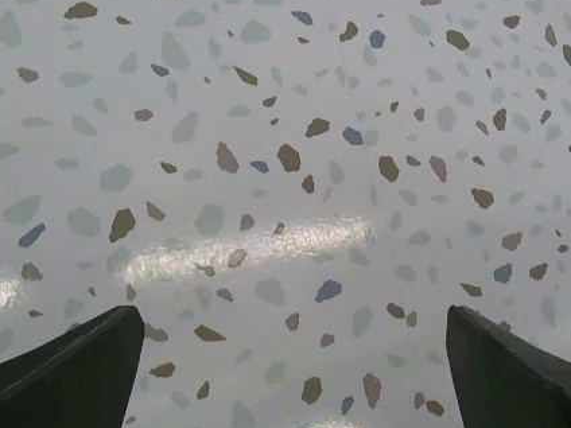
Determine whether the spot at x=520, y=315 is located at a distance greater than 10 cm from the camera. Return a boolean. true
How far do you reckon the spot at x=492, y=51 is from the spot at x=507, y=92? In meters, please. 0.035 m
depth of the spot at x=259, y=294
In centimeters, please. 31.4 cm
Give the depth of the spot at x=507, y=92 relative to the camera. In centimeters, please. 40.6 cm
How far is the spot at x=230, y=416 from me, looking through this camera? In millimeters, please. 293 mm
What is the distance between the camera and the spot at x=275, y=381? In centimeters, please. 30.4 cm
